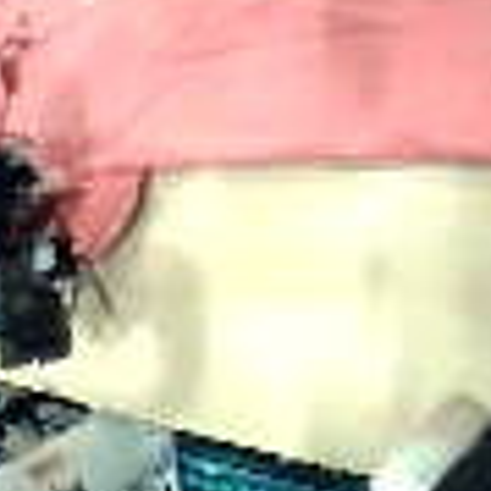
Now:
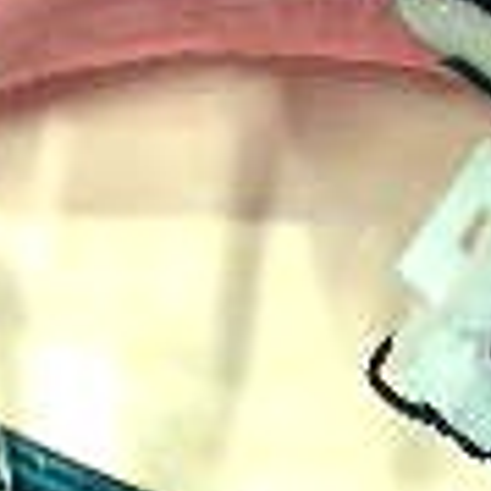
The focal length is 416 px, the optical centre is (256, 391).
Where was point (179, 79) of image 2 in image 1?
[331, 170]
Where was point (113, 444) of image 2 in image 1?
[292, 430]
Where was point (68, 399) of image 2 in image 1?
[255, 401]
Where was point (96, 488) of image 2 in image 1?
[260, 483]
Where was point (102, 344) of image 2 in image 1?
[285, 355]
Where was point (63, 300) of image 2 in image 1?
[253, 326]
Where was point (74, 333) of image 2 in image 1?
[262, 349]
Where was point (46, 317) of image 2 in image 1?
[238, 340]
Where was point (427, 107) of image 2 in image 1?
out of view
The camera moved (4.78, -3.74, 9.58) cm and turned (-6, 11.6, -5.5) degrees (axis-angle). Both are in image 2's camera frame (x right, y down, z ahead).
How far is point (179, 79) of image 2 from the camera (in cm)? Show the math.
Match in image 1: (331, 170)
Lens distortion: too large to triangulate
Estimated depth: about 15.2 cm
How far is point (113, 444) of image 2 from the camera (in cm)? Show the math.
Match in image 1: (292, 430)
Lens distortion: too large to triangulate
Estimated depth: about 25.3 cm
